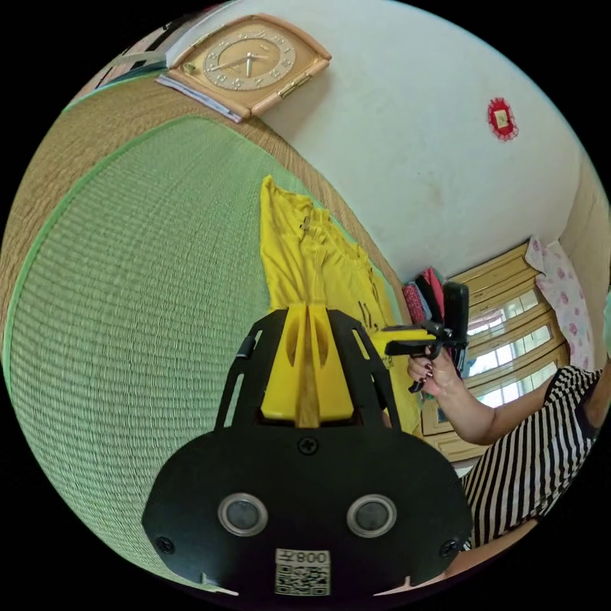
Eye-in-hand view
The spot at (268, 200) and the spot at (267, 433) differ in depth, and the closer of them is the spot at (267, 433).
Measured from the camera, the spot at (251, 387) is 2.7 inches away.
The scene depth at the spot at (365, 164) is 23.4 inches.
Comparing the spot at (382, 240) with the spot at (323, 389), the nearer to the camera is the spot at (323, 389).
